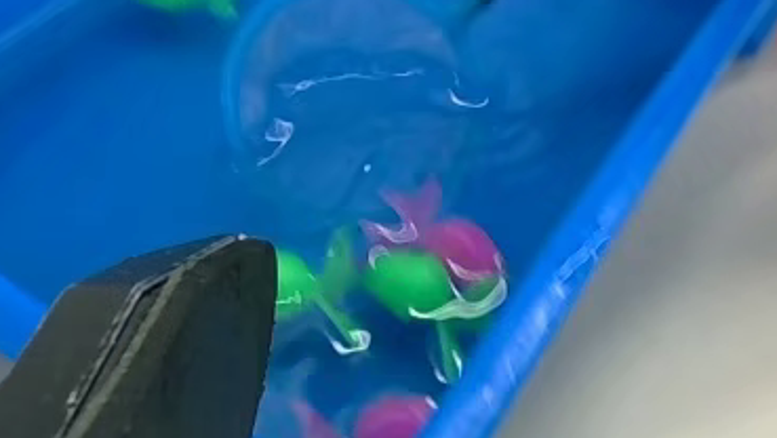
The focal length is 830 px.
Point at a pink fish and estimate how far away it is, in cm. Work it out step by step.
Position in the image: (451, 239)
Edges: (390, 205), (499, 254)
Size in pixels = √((499 − 390)² + (254 − 205)²) = 120 px
Actual size ≈ 3.4 cm
Depth = focal length × actual size ÷ size in pixels = 830 × 3.4 ÷ 120 = 23.5 cm
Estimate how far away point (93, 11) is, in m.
0.24
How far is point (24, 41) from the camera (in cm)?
22.8
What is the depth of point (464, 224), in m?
0.22
